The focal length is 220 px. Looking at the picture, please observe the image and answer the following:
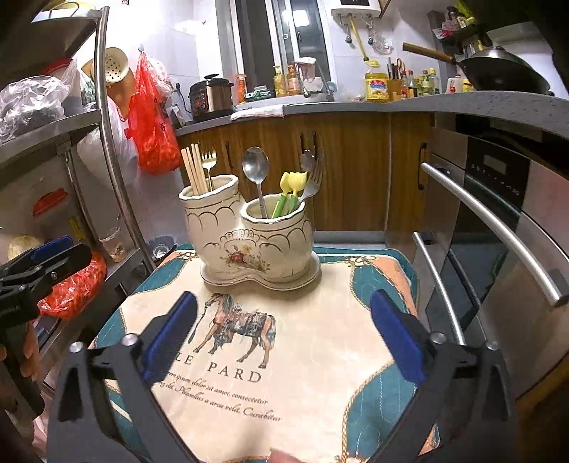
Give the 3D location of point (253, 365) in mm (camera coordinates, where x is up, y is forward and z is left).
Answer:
(-142, 205, 31)

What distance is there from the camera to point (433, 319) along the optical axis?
0.458m

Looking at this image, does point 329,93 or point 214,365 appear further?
point 329,93

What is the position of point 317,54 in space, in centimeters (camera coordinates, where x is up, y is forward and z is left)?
(139.9, 127.1, -27.3)

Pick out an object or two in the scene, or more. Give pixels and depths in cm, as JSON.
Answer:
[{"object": "cream ceramic double utensil holder", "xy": [249, 242], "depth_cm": 26.3}, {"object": "steel spoon", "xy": [255, 167], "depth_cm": 28.6}, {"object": "steel fork", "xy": [313, 178], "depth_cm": 26.5}, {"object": "horse-print cloth", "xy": [284, 356], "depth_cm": 21.2}, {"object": "gold fork", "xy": [209, 164], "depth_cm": 30.6}]

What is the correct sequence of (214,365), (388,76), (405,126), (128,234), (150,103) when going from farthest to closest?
(388,76)
(150,103)
(405,126)
(128,234)
(214,365)

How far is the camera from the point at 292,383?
181 mm

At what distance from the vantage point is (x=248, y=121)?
0.999 metres

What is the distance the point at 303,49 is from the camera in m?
1.264

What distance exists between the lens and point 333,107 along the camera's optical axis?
0.865 meters

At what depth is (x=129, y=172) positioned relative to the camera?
728mm

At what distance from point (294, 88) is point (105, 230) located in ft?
4.894

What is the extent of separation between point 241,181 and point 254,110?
0.397 meters

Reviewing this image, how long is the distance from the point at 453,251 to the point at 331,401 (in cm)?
44.9

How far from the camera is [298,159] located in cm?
105.5

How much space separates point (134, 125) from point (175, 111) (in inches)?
17.49

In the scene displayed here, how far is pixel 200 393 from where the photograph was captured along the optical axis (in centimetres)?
17.3

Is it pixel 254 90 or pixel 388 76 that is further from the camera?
pixel 254 90
